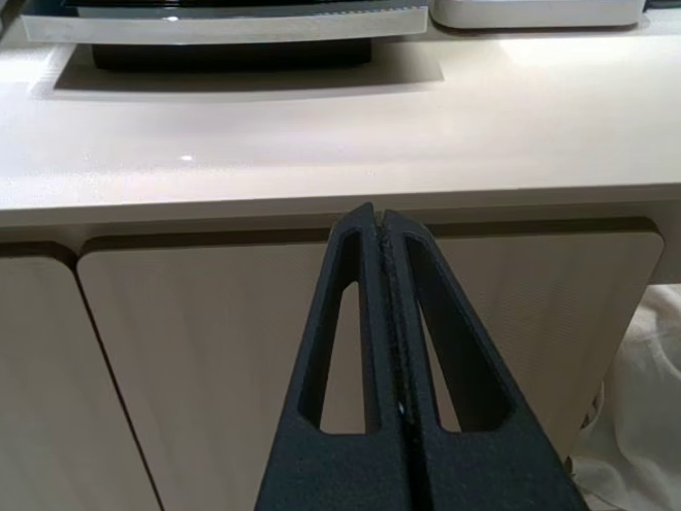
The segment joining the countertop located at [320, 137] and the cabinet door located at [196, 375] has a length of 213 mm.
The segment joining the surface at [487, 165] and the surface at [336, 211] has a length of 106 mm.
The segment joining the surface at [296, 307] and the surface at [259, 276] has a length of 41 mm.
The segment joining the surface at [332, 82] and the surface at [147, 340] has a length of 246 mm.
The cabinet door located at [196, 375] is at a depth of 533 mm.
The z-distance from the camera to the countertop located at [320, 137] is 473 mm.
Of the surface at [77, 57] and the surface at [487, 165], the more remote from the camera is the surface at [77, 57].
